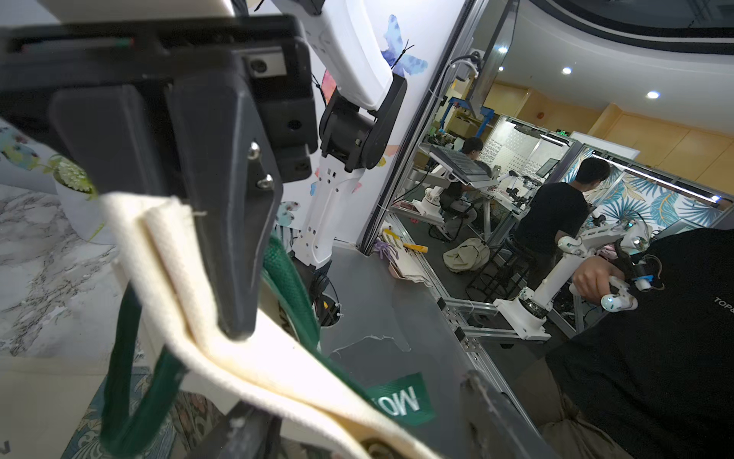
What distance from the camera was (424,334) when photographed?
700 millimetres

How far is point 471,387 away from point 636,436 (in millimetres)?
901

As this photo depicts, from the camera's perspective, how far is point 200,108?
0.07 m

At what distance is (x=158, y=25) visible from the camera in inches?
2.99

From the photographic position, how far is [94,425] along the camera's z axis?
0.993ft

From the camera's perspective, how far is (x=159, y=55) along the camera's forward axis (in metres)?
0.07

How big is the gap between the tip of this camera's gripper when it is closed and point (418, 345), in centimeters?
61.5

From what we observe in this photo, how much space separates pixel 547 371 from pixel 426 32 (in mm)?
960

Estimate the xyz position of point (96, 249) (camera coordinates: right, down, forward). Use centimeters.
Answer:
(-53.0, 2.7, 49.5)

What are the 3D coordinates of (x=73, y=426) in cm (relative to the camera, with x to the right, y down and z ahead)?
(-35.5, 21.5, 30.6)

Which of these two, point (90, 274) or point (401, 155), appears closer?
point (90, 274)

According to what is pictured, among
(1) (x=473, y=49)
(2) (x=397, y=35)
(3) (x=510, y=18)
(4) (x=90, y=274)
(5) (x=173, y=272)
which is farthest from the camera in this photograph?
(1) (x=473, y=49)

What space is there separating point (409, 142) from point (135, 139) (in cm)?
76.0

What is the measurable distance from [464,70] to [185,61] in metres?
0.71

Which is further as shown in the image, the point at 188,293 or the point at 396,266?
the point at 396,266

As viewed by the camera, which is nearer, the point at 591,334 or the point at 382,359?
the point at 382,359

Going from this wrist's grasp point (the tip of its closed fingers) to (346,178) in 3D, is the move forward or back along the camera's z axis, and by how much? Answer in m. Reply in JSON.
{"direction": "forward", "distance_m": 0.302}

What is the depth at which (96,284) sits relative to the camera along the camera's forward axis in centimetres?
44.4

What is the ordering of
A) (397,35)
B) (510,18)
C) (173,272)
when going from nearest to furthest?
(173,272), (510,18), (397,35)

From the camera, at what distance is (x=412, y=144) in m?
0.77

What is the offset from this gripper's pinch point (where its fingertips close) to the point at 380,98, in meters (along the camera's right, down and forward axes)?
(0.013, -0.217, 0.242)

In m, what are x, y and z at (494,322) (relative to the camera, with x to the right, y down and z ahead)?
(0.439, 0.293, 0.910)

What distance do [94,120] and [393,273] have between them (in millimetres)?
821

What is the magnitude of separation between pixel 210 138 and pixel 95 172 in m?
0.03

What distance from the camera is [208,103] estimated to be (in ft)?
0.22

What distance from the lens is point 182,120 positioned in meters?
0.07

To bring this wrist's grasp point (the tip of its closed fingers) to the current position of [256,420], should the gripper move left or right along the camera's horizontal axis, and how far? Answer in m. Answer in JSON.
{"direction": "left", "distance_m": 0.032}
